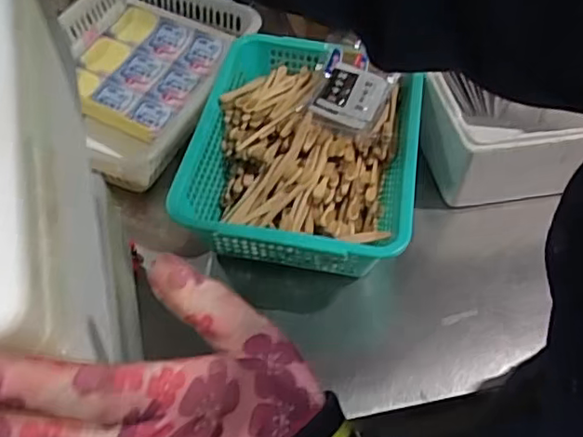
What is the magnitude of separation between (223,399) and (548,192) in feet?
2.232

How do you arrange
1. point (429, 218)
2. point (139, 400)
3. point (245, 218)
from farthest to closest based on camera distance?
point (429, 218), point (245, 218), point (139, 400)

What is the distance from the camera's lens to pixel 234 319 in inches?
10.46

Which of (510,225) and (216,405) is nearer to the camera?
(216,405)

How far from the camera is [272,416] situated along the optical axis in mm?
256

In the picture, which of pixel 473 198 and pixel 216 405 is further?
pixel 473 198

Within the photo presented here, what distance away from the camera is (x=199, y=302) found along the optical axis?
0.862ft

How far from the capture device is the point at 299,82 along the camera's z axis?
0.839m

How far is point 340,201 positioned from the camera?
753mm

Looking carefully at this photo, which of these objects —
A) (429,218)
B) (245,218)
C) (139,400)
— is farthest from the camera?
(429,218)

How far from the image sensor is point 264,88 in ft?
2.675

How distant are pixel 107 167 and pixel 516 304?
0.514 meters

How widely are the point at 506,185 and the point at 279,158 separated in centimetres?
29.6

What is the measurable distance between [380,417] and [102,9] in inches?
27.90

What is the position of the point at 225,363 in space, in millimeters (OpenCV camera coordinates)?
(-27, 60, 253)

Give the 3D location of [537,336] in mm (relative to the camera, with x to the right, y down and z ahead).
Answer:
(283, 135, 678)

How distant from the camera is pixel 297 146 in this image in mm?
756

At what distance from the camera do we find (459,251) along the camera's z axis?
2.788 feet

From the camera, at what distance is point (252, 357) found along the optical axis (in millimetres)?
265

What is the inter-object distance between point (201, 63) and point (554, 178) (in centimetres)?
53.2

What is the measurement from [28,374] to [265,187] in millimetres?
546

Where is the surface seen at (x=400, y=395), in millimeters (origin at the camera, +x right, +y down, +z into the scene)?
(118, 193, 650)
